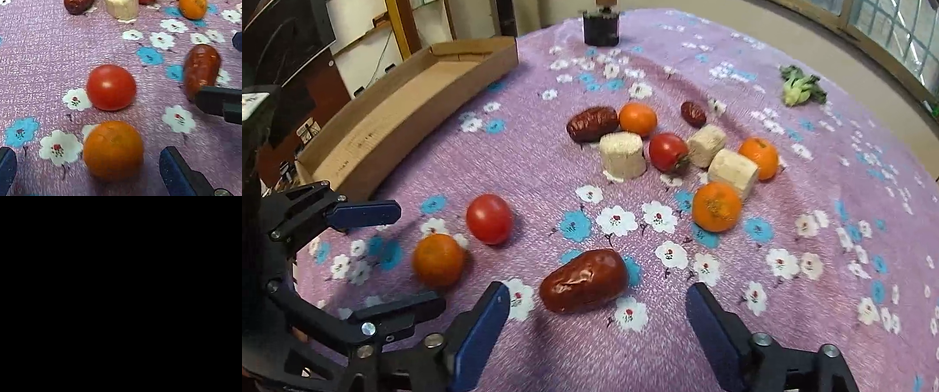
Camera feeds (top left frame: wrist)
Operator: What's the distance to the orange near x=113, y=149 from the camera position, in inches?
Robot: 4.3 inches.
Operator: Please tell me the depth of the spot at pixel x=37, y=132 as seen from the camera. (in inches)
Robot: 5.2 inches.
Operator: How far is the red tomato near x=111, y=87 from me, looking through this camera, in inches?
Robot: 5.3 inches.
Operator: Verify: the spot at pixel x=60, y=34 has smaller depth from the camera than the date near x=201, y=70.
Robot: No.
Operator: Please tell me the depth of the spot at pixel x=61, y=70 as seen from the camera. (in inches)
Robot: 6.4 inches.
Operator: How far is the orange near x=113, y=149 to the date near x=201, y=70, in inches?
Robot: 3.4 inches.
